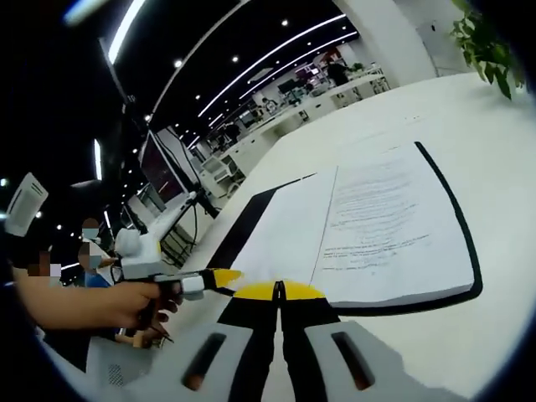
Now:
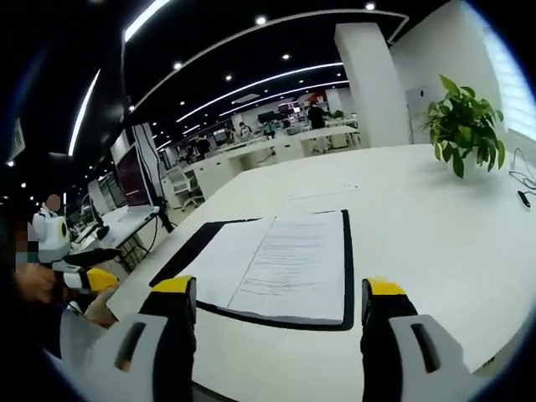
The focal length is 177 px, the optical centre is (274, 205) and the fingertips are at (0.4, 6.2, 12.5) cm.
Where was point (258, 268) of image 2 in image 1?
[337, 231]
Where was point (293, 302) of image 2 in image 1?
[405, 272]
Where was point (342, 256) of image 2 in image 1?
[443, 191]
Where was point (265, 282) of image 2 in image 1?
[354, 249]
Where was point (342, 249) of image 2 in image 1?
[438, 182]
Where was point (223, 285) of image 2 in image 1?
[295, 266]
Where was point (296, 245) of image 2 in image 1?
[378, 191]
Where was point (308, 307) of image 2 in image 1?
[430, 275]
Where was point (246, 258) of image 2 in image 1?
[318, 222]
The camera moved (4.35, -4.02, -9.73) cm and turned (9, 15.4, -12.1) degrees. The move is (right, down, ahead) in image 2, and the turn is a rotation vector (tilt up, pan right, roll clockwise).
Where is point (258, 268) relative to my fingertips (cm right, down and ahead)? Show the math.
In image 1: (337, 231)
Lens distortion: too large to triangulate
Depth ~ 32.9 cm
Right of the camera ~ -3.2 cm
Down from the camera ~ 12.3 cm
From the fingertips = (right, down, depth) - fingertips = (-3.2, 12.3, 32.9) - (0.4, 6.2, 12.5) = (-3.6, 6.1, 20.4) cm
If I closed now, would that point be between the fingertips? no
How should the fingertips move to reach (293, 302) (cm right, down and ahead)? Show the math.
In image 1: (405, 272)
Lens distortion: too large to triangulate
Depth ~ 23.7 cm
Right of the camera ~ 2.8 cm
Down from the camera ~ 14.6 cm
From the fingertips = (right, down, depth) - fingertips = (2.8, 14.6, 23.7) - (0.4, 6.2, 12.5) = (2.4, 8.4, 11.2) cm
If I closed now, would that point be between the fingertips? no
